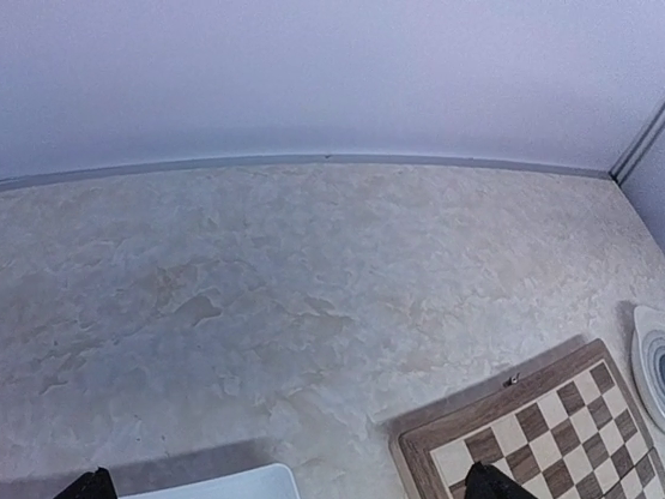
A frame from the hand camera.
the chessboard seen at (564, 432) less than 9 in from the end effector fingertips no
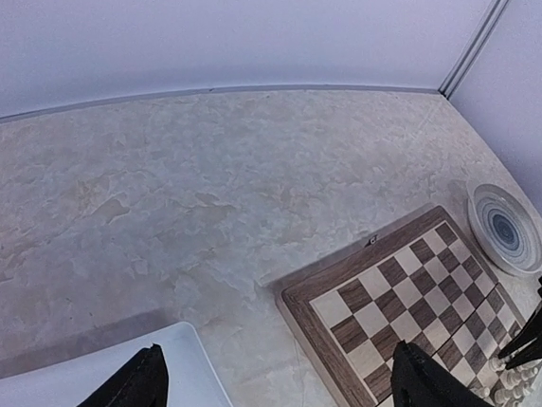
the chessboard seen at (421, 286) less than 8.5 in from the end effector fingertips no
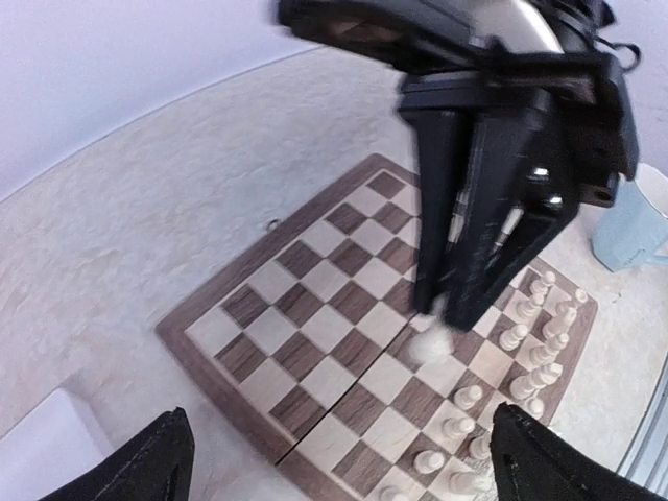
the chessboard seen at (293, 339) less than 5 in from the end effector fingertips no
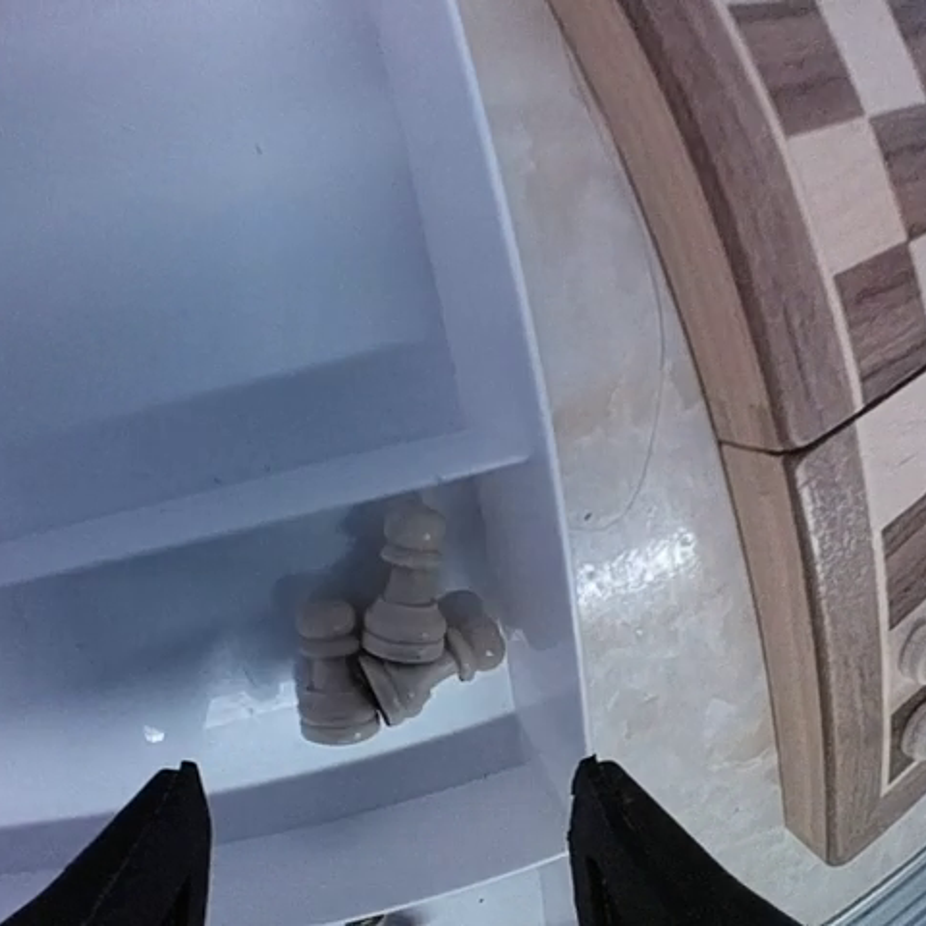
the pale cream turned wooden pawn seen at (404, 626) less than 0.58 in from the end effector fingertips no
